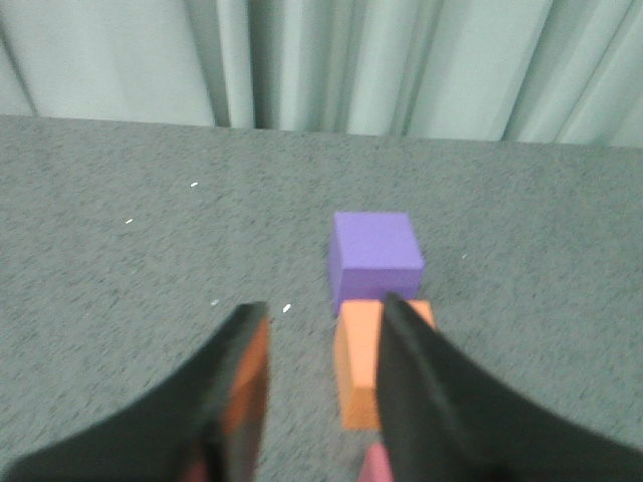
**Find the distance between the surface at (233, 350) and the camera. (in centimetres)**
9 cm

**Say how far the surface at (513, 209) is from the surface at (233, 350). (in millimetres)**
479 mm

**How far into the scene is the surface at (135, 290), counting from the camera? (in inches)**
16 in

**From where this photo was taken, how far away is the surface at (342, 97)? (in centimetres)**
59 cm

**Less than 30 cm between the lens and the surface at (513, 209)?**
no

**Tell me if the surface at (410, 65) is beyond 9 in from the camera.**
yes

